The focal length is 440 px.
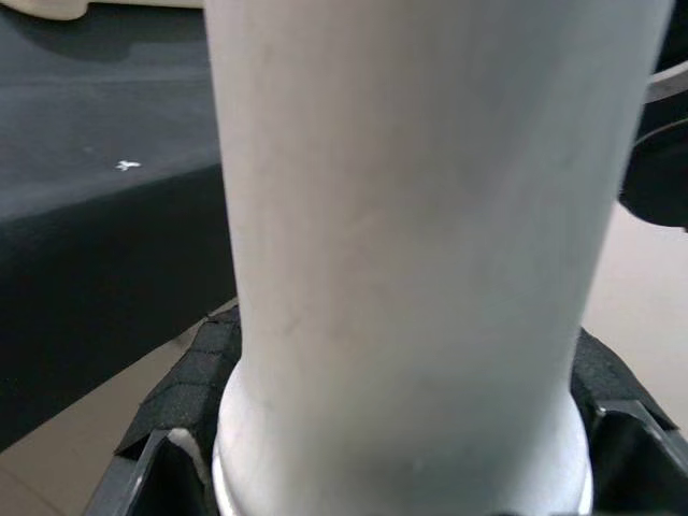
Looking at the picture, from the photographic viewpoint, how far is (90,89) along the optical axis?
19.7cm

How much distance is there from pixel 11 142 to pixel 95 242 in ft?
0.14

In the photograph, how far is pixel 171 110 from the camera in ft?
0.71

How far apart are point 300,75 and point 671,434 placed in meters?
0.07

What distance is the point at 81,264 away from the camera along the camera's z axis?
16.3 centimetres

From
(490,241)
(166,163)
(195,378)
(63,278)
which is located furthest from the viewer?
(166,163)

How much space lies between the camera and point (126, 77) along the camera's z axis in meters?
0.22

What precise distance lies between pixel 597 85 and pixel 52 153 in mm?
180

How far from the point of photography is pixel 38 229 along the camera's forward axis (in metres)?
0.14

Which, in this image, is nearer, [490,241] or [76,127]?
[490,241]

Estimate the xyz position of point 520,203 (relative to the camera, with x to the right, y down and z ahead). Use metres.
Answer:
(0.018, -0.006, 0.047)

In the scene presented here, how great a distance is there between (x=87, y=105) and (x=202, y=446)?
0.18 meters

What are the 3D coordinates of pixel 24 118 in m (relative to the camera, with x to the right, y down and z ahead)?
(-0.124, -0.053, 0.164)

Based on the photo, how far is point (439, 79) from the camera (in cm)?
4.2

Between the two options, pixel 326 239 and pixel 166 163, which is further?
pixel 166 163

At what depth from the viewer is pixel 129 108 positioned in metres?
0.20

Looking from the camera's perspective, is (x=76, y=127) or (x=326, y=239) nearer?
(x=326, y=239)

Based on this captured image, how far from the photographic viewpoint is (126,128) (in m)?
0.19

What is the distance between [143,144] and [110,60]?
0.237ft

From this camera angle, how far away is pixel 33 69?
18.8 centimetres

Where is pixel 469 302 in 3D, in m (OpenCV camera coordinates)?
(0.014, 0.005, 0.051)

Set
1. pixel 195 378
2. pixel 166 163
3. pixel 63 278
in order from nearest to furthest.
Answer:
pixel 195 378
pixel 63 278
pixel 166 163

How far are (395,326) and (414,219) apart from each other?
13mm
